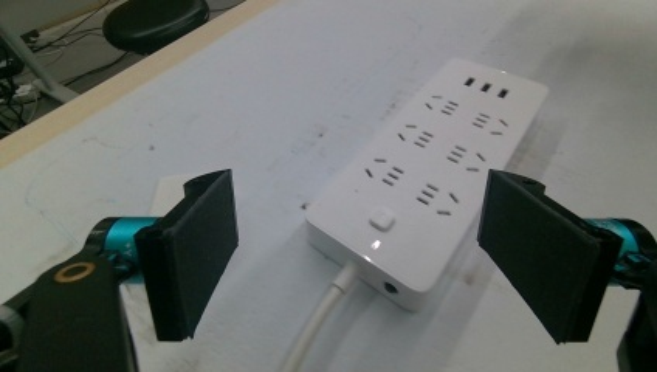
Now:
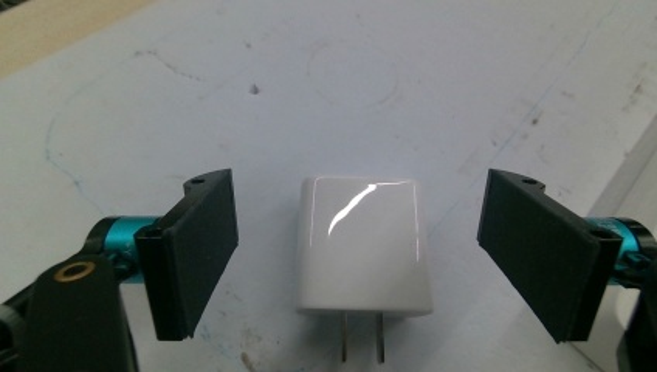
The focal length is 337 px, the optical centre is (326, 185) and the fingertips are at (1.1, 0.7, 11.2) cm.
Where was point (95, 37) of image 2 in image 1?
[60, 137]
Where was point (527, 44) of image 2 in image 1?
[326, 92]
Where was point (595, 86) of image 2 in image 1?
[366, 108]
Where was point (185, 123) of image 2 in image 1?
[108, 172]
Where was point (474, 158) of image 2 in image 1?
[278, 161]
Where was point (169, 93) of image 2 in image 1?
[101, 158]
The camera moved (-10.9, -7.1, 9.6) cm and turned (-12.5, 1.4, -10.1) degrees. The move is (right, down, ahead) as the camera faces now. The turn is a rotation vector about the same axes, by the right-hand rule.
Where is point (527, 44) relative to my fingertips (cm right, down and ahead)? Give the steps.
Match in image 1: (326, 92)
Lens distortion: small
Corrected for the turn = (326, 92) rotated by (12.5, -1.4, 10.1) degrees = (342, 8)
Shift in x = 342 - 527 = -185 px
Pixels from centre = 342 - 326 = 16 px
Depth = (focal length * move right - pixels from centre * move ahead) / shift = (337 * (-10.9) - 16 * 9.6) / (-185) = (-3673.3 - 153.6) / (-185) = -3826.9 / (-185) = 20.7 cm
Right of the camera = (x - centre x) * depth / focal length = (527 - 326) * 20.7 / 337 = 12.3 cm
Down from the camera = (y - centre y) * depth / focal length = (44 - 185) * 20.7 / 337 = -8.7 cm
Offset = (right, down, depth) - fingertips = (12.3, -8.7, 20.7) - (1.1, 0.7, 11.2) = (11.2, -9.4, 9.5) cm
Between the fingers? no
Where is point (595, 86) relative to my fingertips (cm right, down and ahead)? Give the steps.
Match in image 1: (366, 108)
Lens distortion: small
Corrected for the turn = (366, 108) rotated by (12.5, -1.4, 10.1) degrees = (381, 34)
Shift in x = 381 - 595 = -214 px
Pixels from centre = 381 - 326 = 55 px
Depth = (focal length * move right - pixels from centre * move ahead) / shift = (337 * (-10.9) - 55 * 9.6) / (-214) = (-3673.3 - 528) / (-214) = -4201.3 / (-214) = 19.6 cm
Right of the camera ~ 15.9 cm
Down from the camera ~ -5.8 cm
Offset = (right, down, depth) - fingertips = (15.9, -5.8, 19.6) - (1.1, 0.7, 11.2) = (14.8, -6.5, 8.4) cm
Between the fingers? no
